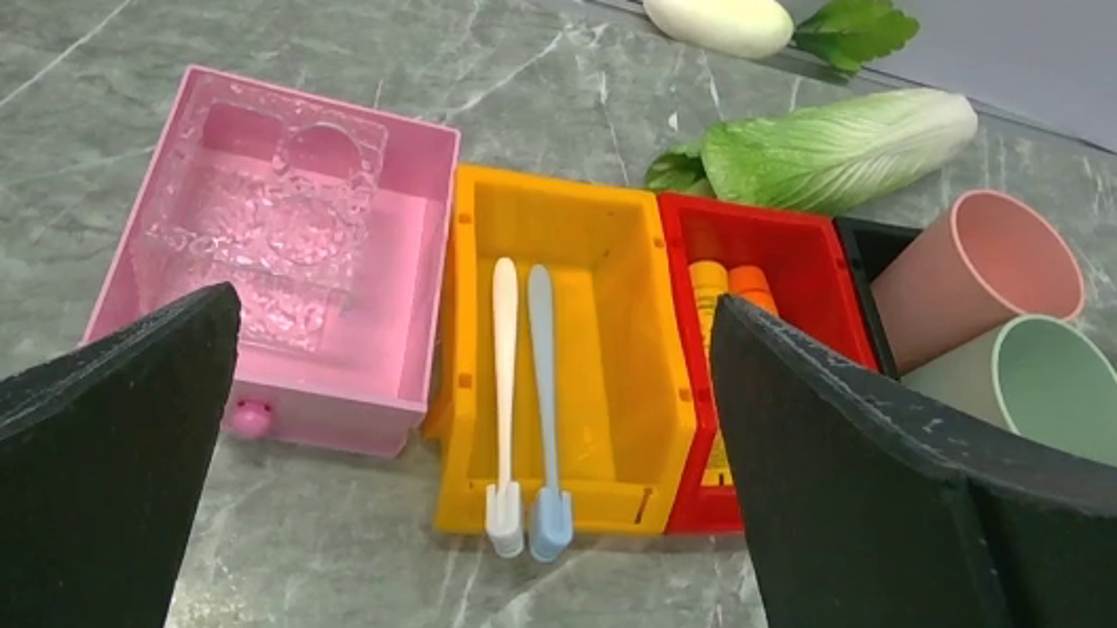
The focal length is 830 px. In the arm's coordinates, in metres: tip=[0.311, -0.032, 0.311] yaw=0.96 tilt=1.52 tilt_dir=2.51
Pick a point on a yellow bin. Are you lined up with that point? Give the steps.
Yellow bin: pixel (627, 417)
Spot straight below the gripper: (291, 614)
Error right in the picture ≈ 0.162 m
Error up in the picture ≈ 0.106 m
Picture right, in the arm's axes = (cos(yaw), sin(yaw)) = (cos(0.96), sin(0.96)) = (0.574, 0.819)
Picture up, in the arm's axes = (-sin(yaw), cos(yaw)) = (-0.819, 0.574)
Move = error right × picture right + error up × picture up = 0.162 × (0.574, 0.819) + 0.106 × (-0.819, 0.574) = (0.006, 0.194) m
New position = tip + move = (0.311, -0.032) + (0.006, 0.194) = (0.317, 0.162) m
Distance to move = √(0.006² + 0.194²) = 0.194 m
Lined up (within 0.02 m)? 0.194 ≥ 0.02, so no
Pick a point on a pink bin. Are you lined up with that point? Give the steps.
Pink bin: pixel (299, 197)
Spot straight below the gripper: (291, 614)
Error right in the picture ≈ -0.033 m
Error up in the picture ≈ 0.221 m
Picture right, in the arm's axes = (cos(yaw), sin(yaw)) = (cos(0.96), sin(0.96)) = (0.574, 0.819)
Picture up, in the arm's axes = (-sin(yaw), cos(yaw)) = (-0.819, 0.574)
Move = error right × picture right + error up × picture up = -0.033 × (0.574, 0.819) + 0.221 × (-0.819, 0.574) = (-0.200, 0.100) m
New position = tip + move = (0.311, -0.032) + (-0.200, 0.100) = (0.111, 0.068) m
Distance to move = √((-0.200)² + 0.100²) = 0.224 m
Lined up (within 0.02 m)? 0.224 ≥ 0.02, so no
